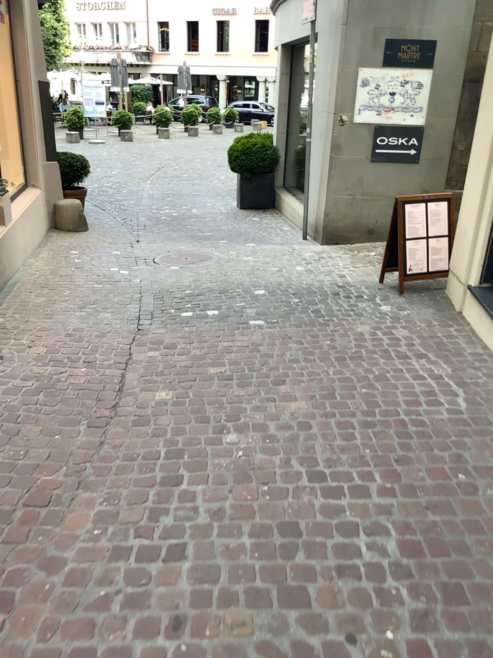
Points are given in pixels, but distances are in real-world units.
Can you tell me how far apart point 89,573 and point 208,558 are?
16.1 inches

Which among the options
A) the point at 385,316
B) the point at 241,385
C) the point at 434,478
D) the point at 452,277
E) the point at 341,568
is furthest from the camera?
the point at 452,277

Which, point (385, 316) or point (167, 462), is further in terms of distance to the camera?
point (385, 316)

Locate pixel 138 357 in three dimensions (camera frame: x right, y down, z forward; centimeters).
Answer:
(-71, 24, 365)

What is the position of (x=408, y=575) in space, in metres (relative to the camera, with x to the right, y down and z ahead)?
(0.56, 0.87, 1.87)

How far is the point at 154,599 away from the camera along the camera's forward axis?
5.83ft

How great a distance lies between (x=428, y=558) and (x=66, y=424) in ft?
5.98

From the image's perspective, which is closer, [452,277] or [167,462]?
[167,462]

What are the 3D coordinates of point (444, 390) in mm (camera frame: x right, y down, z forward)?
(1142, 395, 3137)

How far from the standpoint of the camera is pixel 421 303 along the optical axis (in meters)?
4.66

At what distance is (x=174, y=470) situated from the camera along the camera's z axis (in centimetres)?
245

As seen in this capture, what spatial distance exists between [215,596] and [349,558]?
50 cm

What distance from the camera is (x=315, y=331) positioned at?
4.06 meters

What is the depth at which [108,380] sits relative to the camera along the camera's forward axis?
3.31m

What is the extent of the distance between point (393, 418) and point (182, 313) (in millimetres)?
2150

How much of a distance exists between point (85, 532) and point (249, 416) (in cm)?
108

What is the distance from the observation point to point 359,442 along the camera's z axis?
2643 millimetres

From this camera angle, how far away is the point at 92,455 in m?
2.56

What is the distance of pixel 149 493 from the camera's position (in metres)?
2.30

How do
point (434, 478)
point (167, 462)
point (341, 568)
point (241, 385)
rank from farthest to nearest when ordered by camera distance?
point (241, 385), point (167, 462), point (434, 478), point (341, 568)

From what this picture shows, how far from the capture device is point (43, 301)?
15.2ft

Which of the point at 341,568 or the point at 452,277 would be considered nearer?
the point at 341,568

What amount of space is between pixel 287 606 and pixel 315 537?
1.11 ft
